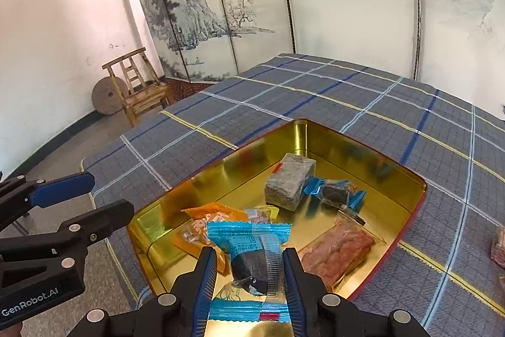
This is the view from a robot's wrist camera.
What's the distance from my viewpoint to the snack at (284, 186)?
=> Approx. 9.2 inches
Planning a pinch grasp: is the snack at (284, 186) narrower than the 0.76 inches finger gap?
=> No
